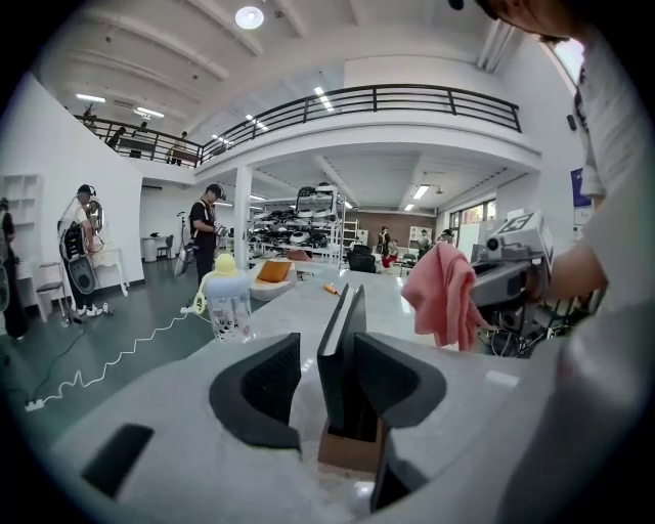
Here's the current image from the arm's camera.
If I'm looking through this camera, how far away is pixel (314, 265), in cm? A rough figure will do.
~304 centimeters
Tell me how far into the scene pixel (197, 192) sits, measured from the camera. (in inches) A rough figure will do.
~173 inches
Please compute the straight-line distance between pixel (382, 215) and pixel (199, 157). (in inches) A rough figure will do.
~260 inches
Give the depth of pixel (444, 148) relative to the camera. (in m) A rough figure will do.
~1.65 meters
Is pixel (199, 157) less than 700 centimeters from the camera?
Yes
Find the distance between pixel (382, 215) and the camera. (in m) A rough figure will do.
~5.36 meters
